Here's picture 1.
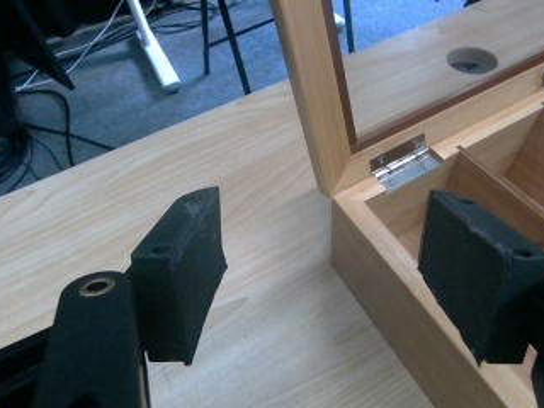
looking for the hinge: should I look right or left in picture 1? right
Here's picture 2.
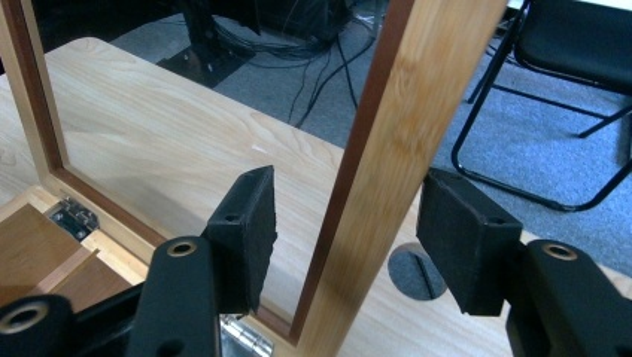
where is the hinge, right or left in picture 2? left
